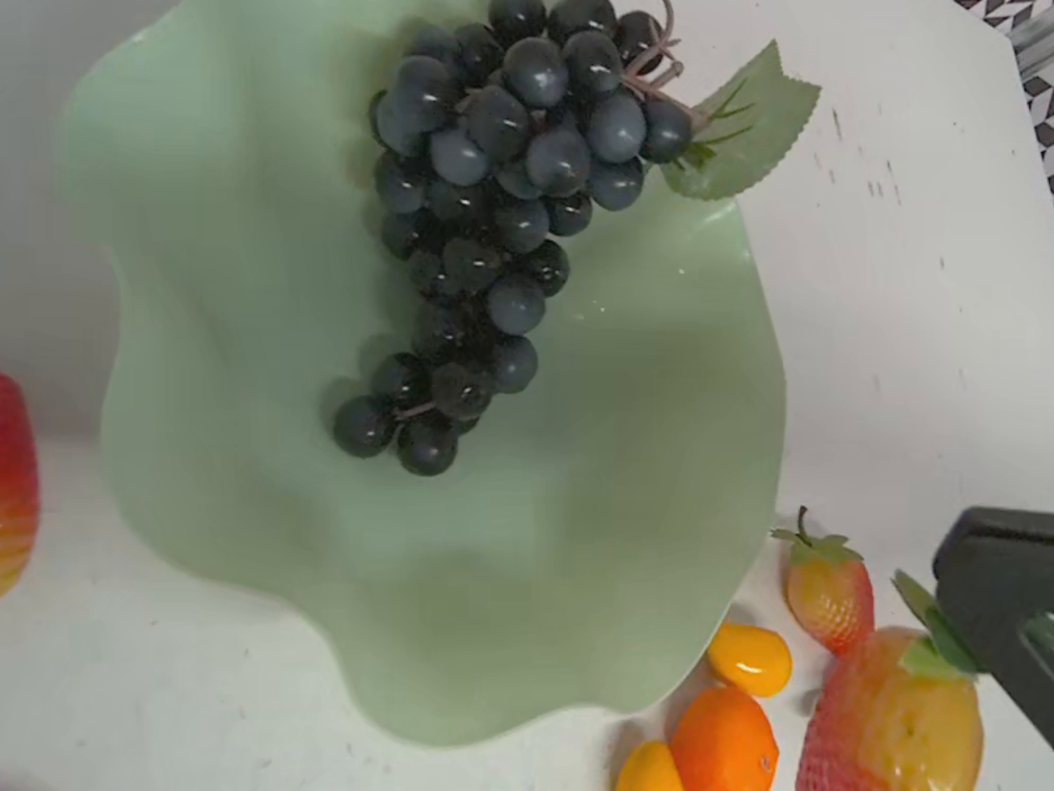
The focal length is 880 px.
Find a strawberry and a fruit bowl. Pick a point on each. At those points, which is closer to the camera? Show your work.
Strawberry: at (892, 756), depth ~ 17.5 cm
Fruit bowl: at (525, 587), depth ~ 27.7 cm
Compare the depths: 17.5 < 27.7
Closer to the camera: strawberry
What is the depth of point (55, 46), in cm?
24.3
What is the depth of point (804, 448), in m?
0.424
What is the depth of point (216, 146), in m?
0.233
